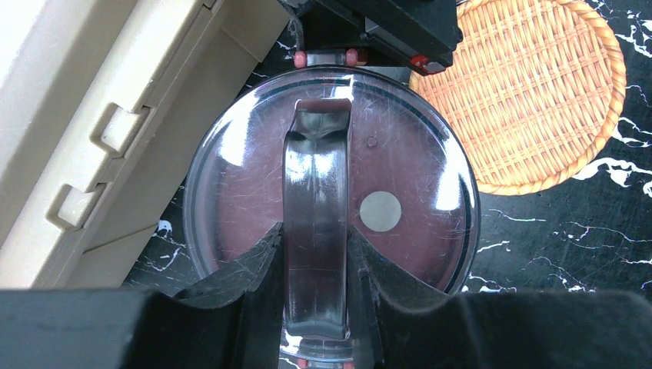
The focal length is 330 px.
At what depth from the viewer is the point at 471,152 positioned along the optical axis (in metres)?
0.30

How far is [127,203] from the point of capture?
254 millimetres

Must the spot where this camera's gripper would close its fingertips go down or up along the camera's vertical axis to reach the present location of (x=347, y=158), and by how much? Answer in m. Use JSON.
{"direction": "up", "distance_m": 0.028}

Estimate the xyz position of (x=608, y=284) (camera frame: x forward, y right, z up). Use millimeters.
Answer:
(316, 278, -94)

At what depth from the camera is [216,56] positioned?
0.23 metres

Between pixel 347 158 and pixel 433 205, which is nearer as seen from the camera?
pixel 347 158

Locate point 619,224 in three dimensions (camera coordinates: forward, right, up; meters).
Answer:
(0.310, 0.283, -0.035)

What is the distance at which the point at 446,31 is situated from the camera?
0.12 m

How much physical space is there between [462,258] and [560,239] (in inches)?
9.03

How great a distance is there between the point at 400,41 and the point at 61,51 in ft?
0.44

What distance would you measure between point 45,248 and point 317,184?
0.496 feet

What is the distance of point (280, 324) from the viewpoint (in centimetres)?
11.0

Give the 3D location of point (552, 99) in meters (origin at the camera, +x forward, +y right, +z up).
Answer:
(0.293, 0.207, 0.079)

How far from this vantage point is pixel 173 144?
26.1 centimetres

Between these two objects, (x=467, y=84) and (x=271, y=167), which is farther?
(x=467, y=84)

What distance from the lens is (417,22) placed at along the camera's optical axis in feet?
0.37

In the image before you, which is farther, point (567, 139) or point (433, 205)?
point (567, 139)

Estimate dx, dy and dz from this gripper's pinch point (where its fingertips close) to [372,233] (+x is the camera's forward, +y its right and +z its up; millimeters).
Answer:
(16, 29, -5)

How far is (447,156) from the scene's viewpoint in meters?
0.15

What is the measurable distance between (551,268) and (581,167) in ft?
0.34

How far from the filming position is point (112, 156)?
166 mm

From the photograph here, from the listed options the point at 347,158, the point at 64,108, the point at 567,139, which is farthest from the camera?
the point at 567,139

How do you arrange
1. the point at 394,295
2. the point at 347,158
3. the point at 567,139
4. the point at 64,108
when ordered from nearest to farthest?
1. the point at 394,295
2. the point at 347,158
3. the point at 64,108
4. the point at 567,139

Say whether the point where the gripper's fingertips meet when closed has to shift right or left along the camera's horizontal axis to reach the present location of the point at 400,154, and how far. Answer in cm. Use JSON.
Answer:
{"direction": "right", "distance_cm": 4.1}

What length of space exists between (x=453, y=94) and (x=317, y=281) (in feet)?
0.81

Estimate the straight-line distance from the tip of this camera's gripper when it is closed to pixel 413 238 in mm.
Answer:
50

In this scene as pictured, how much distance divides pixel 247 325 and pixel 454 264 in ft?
0.41
